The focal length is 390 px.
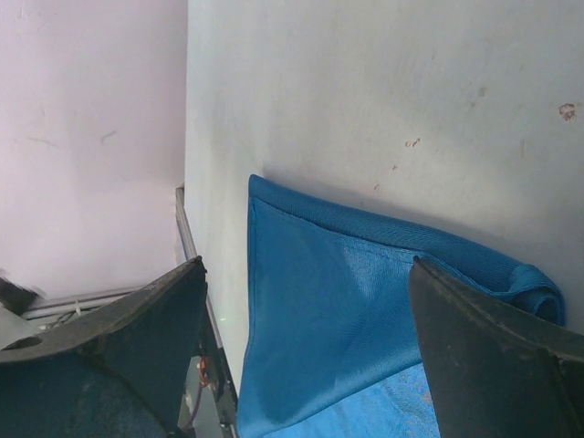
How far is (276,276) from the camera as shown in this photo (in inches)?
10.99

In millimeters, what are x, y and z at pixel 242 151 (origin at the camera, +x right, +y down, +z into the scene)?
(-44, -60, 355)

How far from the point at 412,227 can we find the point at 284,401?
19.2 cm

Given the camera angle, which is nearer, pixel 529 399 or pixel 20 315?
pixel 529 399

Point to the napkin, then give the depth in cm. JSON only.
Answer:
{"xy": [331, 310], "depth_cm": 21.7}

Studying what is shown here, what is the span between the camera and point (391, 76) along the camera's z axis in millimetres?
155

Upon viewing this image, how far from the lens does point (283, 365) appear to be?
0.28 m

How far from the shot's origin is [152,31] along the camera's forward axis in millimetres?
588

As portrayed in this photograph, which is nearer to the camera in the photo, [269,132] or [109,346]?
[109,346]

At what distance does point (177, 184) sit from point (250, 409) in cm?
55.3

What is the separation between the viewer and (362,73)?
174 millimetres

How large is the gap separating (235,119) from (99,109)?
0.39 m

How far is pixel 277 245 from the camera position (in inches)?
10.65

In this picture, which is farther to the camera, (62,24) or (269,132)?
(62,24)

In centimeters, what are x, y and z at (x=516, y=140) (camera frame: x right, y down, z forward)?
(6.4, -2.2, 10.8)

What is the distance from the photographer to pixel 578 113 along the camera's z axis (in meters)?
0.09

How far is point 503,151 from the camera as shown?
0.367 ft

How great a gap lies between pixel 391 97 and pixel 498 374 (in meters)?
0.11
